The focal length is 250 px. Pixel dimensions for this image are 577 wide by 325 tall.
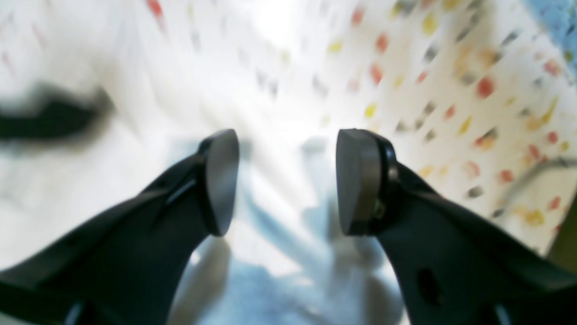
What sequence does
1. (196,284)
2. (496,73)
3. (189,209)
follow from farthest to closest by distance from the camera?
(496,73) → (196,284) → (189,209)

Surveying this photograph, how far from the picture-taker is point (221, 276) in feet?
0.431

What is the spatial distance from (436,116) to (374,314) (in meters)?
0.121

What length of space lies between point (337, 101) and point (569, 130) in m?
0.158

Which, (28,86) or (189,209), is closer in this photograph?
(189,209)

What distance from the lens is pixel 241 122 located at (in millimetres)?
141

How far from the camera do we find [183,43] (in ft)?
0.470

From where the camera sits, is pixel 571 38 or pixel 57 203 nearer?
pixel 57 203

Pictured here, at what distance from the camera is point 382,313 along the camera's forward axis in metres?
0.134

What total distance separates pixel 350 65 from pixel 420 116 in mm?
53

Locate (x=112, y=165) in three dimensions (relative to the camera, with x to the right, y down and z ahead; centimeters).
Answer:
(-9.4, 0.2, 13.4)

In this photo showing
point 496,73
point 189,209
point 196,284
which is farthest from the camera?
point 496,73

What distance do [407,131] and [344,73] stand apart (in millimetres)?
52

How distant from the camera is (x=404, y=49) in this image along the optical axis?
154 mm

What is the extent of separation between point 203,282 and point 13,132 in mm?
128

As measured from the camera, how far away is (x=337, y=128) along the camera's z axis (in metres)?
0.145

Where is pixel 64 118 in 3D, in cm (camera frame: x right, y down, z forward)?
(-12.0, -2.4, 13.5)

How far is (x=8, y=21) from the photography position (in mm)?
137

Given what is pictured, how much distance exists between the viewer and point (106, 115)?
5.38 inches

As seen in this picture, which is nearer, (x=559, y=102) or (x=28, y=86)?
(x=28, y=86)

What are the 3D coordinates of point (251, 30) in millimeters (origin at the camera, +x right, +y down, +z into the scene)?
(-22, -78, 148)

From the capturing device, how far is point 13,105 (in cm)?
13.4

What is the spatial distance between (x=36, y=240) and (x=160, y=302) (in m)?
0.111
